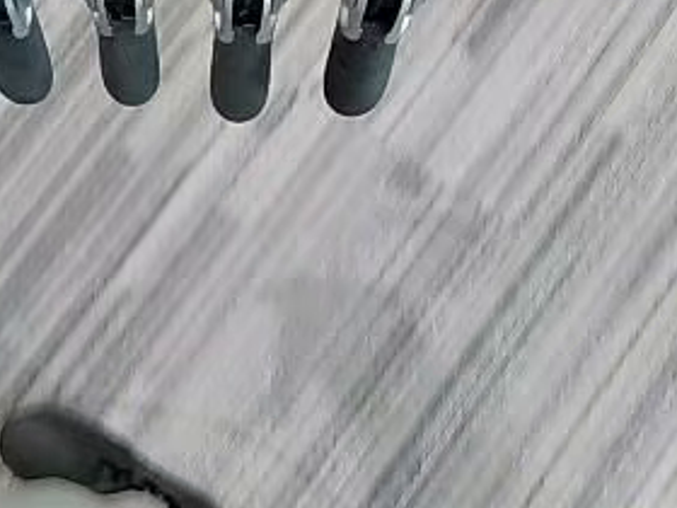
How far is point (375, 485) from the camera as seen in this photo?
586mm

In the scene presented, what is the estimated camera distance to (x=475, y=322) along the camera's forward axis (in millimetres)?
616

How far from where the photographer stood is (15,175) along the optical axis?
56.4 centimetres

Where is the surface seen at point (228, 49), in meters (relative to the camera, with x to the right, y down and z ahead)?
(-0.027, -0.050, 0.188)

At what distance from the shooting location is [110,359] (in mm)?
558

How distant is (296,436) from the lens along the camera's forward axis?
1.896ft

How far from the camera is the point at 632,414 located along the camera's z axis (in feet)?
2.072

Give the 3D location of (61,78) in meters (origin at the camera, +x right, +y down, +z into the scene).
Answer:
(-0.219, -0.141, 0.581)

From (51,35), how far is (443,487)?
0.465m

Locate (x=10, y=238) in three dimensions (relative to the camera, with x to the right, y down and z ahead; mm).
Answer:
(-253, -13, 556)

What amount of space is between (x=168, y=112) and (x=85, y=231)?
4.51 inches

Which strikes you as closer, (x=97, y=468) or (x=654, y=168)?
(x=97, y=468)

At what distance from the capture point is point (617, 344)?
0.636 meters

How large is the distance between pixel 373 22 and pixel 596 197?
0.520m

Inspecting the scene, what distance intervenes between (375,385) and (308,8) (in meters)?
0.303

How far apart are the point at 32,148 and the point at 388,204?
0.928ft

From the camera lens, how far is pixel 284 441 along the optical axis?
576 mm

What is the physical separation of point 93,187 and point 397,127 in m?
0.244

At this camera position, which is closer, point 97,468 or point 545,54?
point 97,468

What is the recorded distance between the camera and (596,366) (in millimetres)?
631
